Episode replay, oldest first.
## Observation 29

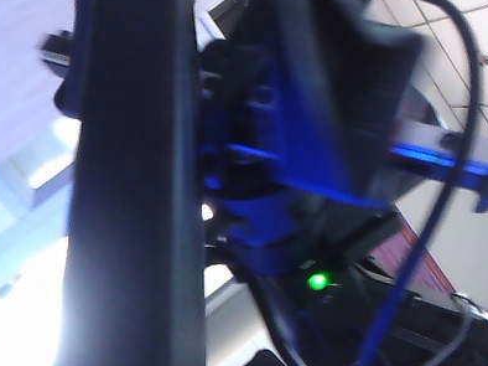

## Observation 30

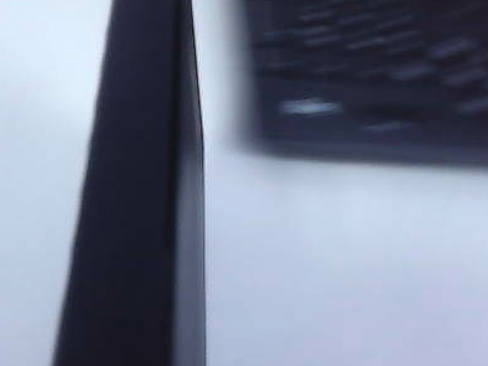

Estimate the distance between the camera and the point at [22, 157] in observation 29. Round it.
around 0.62 meters
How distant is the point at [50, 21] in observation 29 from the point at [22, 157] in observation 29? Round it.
around 0.19 meters
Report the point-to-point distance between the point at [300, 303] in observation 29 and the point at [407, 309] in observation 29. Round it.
around 0.06 meters
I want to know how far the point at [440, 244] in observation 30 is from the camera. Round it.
around 0.21 meters
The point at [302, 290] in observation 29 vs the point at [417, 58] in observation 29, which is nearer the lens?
the point at [417, 58] in observation 29
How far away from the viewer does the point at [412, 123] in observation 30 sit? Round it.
around 0.23 meters
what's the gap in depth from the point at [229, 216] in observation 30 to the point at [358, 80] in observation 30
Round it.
around 0.04 meters
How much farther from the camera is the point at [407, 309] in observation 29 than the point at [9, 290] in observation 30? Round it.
0.15 meters
